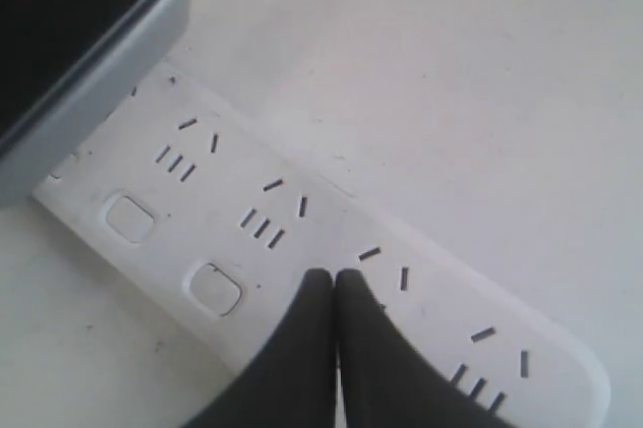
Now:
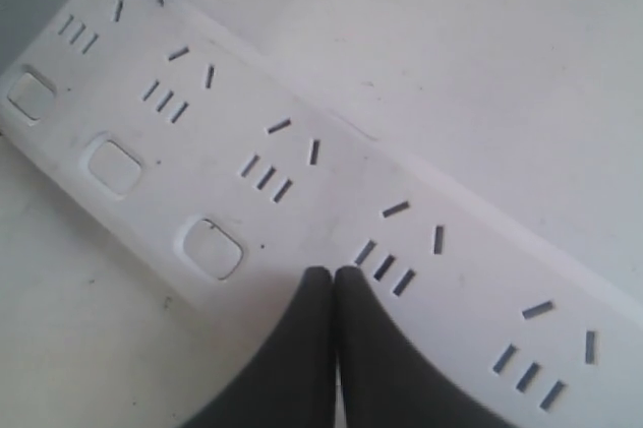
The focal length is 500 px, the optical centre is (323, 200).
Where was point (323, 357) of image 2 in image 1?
on the gripper
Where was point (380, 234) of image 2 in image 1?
hidden
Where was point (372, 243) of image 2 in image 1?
hidden
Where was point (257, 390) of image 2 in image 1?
on the gripper
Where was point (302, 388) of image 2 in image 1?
on the gripper
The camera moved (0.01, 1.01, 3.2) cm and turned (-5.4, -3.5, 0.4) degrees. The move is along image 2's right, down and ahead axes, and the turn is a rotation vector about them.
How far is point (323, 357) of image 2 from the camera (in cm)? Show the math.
Same point in image 1: it moves with the camera, so can't triangulate
Estimated depth ≈ 9.3 cm
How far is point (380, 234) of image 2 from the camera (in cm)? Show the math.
Same point in image 1: hidden, so can't triangulate
Estimated depth ≈ 14.1 cm
